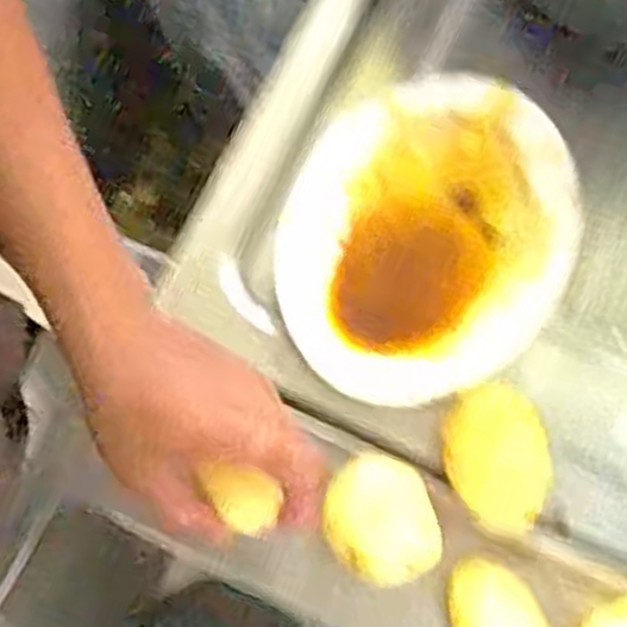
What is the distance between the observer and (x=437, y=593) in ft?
1.769

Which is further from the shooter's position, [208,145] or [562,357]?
[208,145]

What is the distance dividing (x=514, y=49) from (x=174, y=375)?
1.342ft

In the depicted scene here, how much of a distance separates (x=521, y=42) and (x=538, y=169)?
6.14 inches

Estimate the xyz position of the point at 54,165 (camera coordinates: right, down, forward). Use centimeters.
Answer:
(-12.9, -7.3, 47.5)

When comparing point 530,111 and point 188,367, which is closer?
point 188,367

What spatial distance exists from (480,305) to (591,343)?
78mm

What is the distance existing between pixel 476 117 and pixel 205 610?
67.3cm

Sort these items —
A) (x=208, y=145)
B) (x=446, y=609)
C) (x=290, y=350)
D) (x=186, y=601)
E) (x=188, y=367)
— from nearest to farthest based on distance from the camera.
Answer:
(x=188, y=367) < (x=446, y=609) < (x=290, y=350) < (x=186, y=601) < (x=208, y=145)

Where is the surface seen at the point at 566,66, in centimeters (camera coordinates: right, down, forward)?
(19.1, -18.7, 71.1)

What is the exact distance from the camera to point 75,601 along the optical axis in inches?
41.71

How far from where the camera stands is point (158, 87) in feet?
3.748

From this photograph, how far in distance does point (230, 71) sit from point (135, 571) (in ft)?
1.931

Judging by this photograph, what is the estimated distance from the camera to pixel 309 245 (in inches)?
24.42

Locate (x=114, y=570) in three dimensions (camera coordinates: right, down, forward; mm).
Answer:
(-222, 288, 1072)

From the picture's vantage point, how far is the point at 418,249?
24.45 inches

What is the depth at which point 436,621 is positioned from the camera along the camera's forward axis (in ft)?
1.771

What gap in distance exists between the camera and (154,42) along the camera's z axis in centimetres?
110.7

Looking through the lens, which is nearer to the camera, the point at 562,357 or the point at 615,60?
the point at 562,357

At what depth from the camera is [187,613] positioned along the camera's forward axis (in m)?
1.059

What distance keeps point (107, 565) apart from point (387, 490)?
2.043ft

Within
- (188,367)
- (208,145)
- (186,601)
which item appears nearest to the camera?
(188,367)

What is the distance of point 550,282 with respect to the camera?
1.994ft
